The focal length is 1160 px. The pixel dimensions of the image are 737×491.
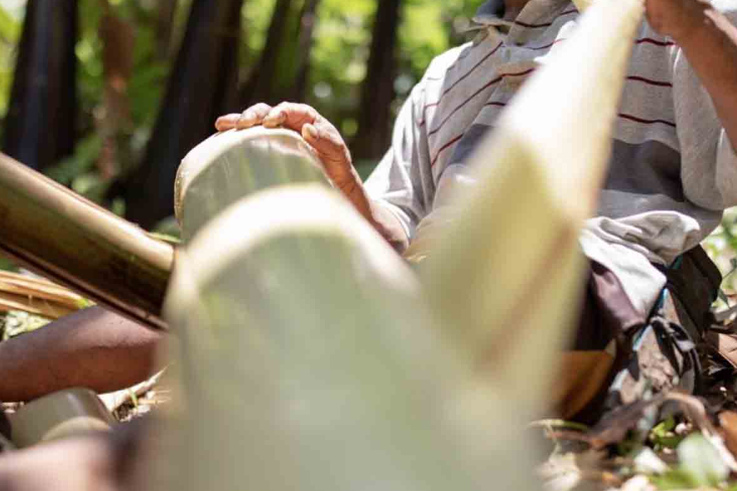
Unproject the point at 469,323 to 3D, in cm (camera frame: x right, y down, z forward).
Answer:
(9, 7, 109)

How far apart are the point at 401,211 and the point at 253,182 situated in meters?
0.72

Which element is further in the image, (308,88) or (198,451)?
(308,88)

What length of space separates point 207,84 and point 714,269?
2.30 m

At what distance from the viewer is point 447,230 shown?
114cm

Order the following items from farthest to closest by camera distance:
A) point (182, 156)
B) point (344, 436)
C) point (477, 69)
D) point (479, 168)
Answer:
point (182, 156)
point (477, 69)
point (479, 168)
point (344, 436)

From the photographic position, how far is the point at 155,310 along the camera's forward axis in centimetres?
148

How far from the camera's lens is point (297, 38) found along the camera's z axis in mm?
4354

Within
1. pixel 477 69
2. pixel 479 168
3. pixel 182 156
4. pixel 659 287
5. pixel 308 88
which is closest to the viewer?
pixel 479 168

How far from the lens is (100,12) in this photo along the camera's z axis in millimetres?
5325

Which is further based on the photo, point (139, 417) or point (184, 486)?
point (139, 417)

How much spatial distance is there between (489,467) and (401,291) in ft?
0.57

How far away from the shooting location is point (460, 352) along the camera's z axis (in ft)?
3.54

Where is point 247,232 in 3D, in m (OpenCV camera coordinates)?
(-0.11, -0.01, 1.07)

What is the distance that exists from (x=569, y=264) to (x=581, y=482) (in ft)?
1.12

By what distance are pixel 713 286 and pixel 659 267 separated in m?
0.23

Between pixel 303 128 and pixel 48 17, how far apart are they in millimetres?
2429

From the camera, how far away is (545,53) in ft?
6.62

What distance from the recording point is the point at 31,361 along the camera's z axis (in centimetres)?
200

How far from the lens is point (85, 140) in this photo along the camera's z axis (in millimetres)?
5447

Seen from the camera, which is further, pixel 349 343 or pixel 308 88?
pixel 308 88

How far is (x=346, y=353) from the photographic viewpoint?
1.01 meters

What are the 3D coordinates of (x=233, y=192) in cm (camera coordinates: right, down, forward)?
(-18, -7, 155)
